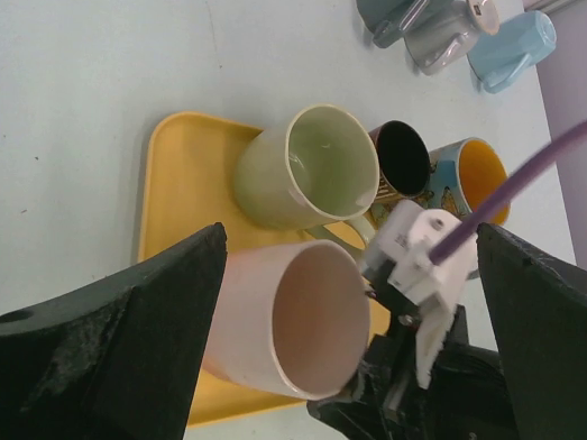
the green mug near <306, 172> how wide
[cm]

10.5

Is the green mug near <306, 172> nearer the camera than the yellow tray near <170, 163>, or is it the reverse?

yellow tray

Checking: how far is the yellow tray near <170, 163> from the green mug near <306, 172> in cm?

11.8

